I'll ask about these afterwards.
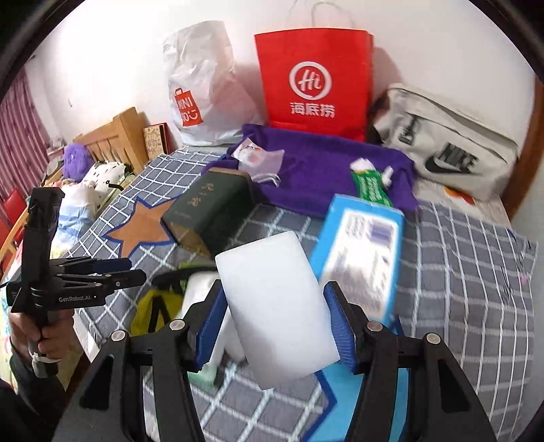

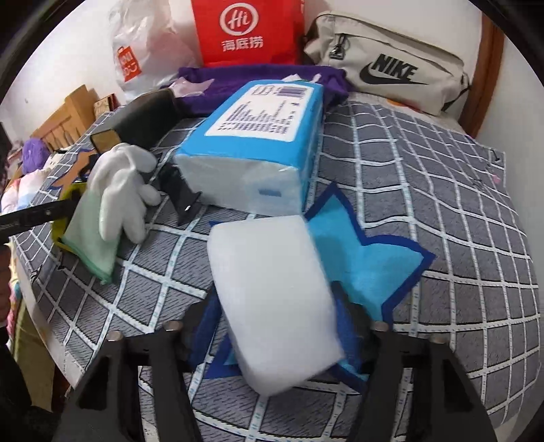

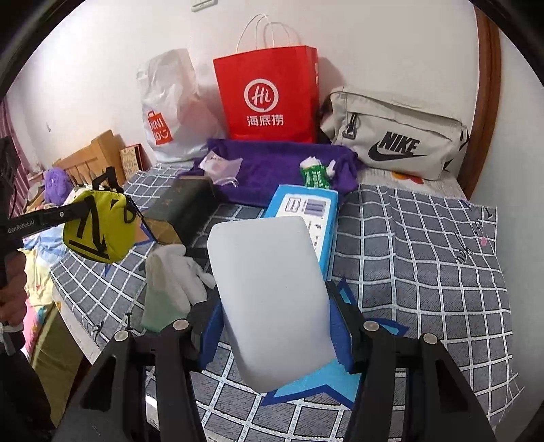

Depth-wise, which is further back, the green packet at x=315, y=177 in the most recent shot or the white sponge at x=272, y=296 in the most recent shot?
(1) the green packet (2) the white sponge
(1) the green packet
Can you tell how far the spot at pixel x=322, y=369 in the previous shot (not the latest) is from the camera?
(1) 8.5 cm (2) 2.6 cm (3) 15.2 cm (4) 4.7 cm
(1) 8.5 cm
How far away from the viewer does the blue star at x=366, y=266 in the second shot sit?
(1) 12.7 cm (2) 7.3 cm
(1) 12.7 cm
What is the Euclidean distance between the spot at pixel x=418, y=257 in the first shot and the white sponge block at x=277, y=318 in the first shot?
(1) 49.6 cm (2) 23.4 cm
(2) 23.4 cm
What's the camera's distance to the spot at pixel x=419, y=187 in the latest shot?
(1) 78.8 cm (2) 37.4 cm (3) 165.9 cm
(2) 37.4 cm
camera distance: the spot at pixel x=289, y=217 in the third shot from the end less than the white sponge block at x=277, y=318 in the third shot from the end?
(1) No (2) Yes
(1) No
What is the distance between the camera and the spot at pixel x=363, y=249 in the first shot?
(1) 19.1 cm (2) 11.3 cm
(1) 19.1 cm
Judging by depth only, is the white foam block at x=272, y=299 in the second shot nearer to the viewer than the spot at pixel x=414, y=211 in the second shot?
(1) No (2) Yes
(2) Yes
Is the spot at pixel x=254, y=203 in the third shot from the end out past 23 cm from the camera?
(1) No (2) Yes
(2) Yes
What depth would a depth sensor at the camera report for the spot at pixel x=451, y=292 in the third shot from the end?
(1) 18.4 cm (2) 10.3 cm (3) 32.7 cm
(1) 18.4 cm
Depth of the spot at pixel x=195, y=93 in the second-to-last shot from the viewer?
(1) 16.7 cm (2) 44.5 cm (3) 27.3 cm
(3) 27.3 cm
